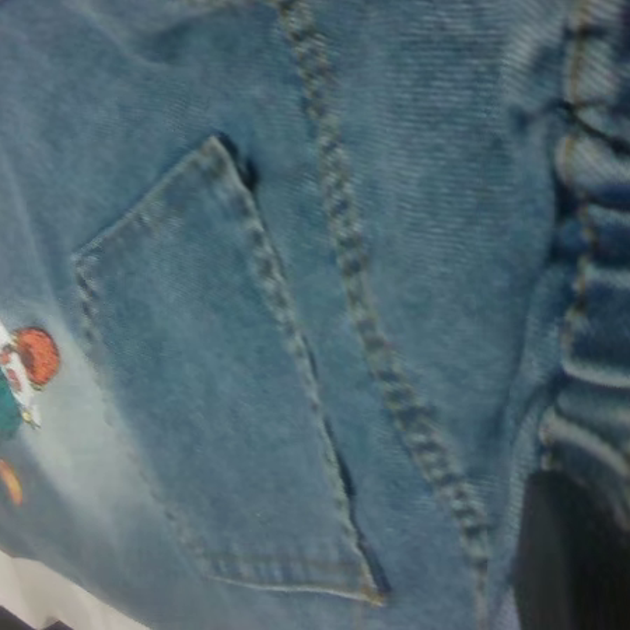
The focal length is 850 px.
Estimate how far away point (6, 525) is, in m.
0.516
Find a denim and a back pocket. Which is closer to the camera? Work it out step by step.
Denim: at (252, 223), depth ≈ 22.2 cm
Back pocket: at (196, 343), depth ≈ 26.5 cm
Comparison: 22.2 < 26.5
Answer: denim
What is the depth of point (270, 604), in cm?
28.8
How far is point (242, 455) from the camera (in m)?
0.266
